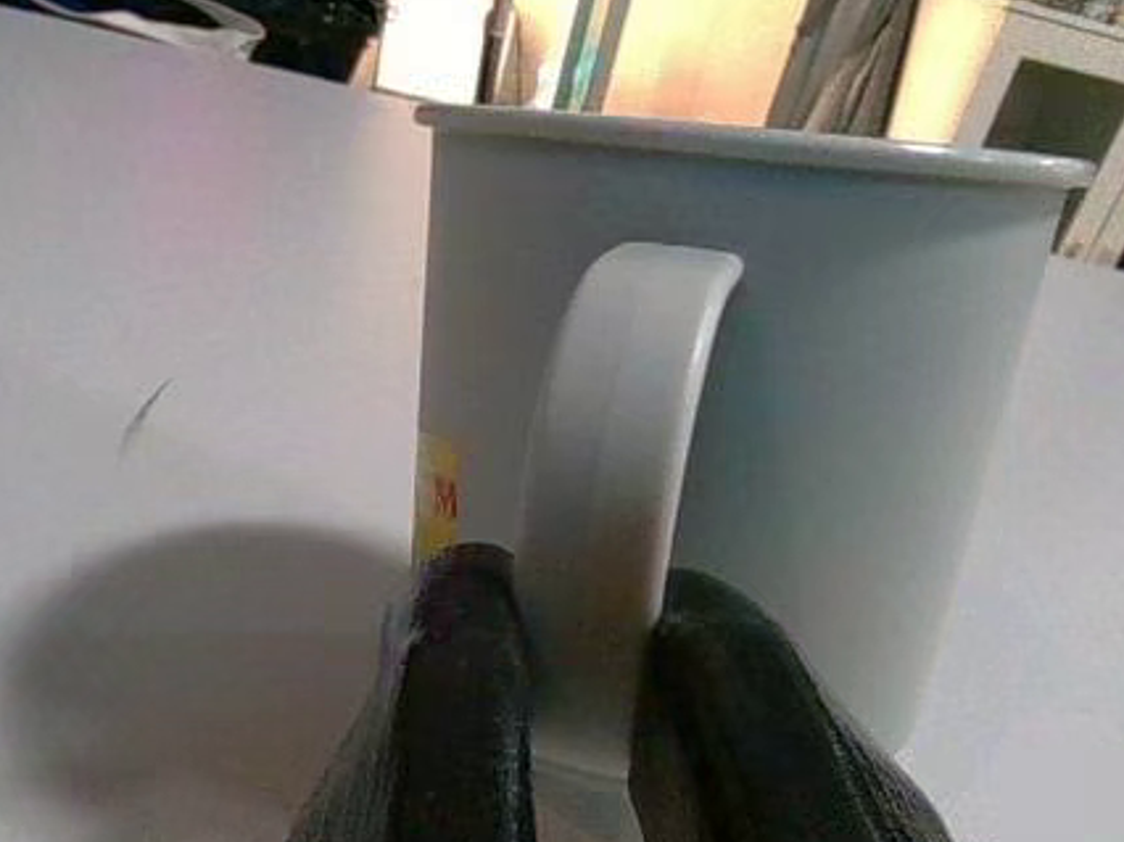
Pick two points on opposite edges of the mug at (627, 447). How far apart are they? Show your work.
Actual span: about 6.8 cm
Edge pixels: (421, 431), (984, 477)
Apparent span = sqrt((984 - 421)^2 + (477 - 431)^2) = 565 px
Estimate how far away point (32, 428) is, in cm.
21.0
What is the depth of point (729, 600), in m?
0.10
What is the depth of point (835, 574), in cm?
11.9
